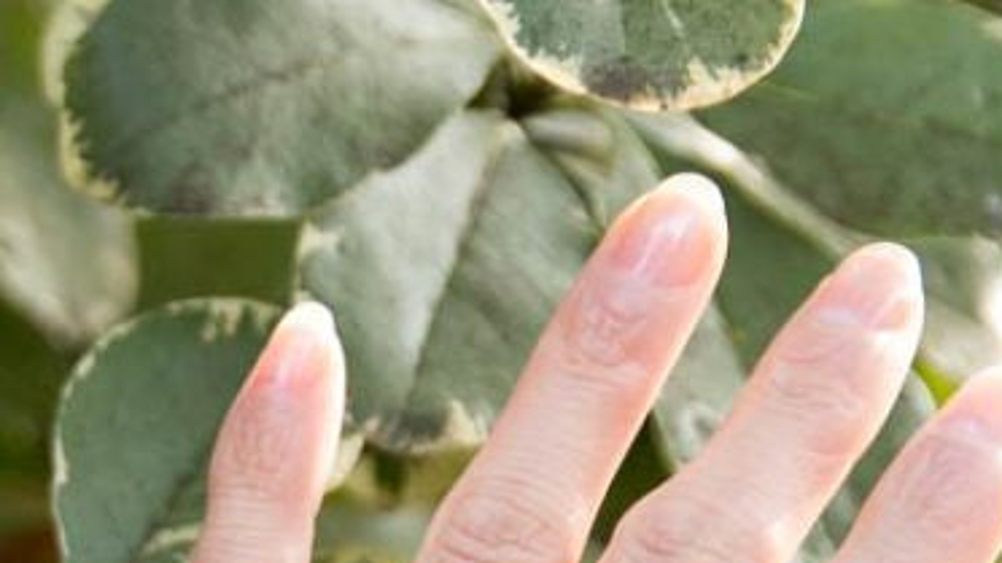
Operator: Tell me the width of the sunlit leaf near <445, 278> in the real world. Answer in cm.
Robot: 4.5cm
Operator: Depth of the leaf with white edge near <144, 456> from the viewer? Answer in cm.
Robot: 54.0cm
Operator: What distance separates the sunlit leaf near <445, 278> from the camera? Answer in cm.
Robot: 53.7cm
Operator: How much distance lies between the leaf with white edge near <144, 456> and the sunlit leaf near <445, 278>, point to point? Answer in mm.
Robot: 45mm
